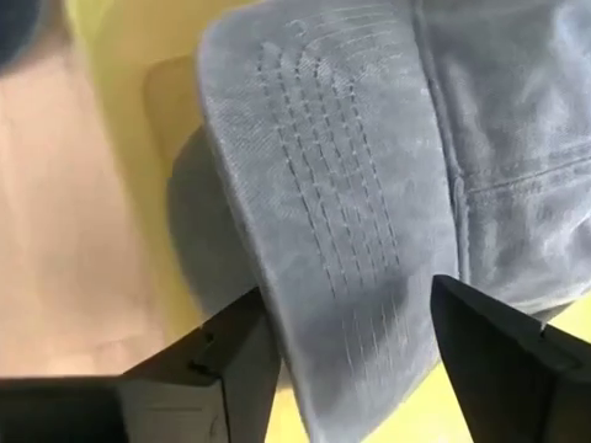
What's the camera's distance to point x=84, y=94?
Relative to the camera, point x=84, y=94 sits at a depth of 7.1 in.

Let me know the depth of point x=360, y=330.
The camera depth at point x=360, y=330 is 4.1 in.

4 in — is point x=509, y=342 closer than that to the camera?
Yes.

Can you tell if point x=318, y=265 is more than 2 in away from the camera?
Yes.

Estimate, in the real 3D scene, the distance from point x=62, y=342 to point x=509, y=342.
The segment joining point x=62, y=342 and point x=509, y=342 has a length of 7.1 in.

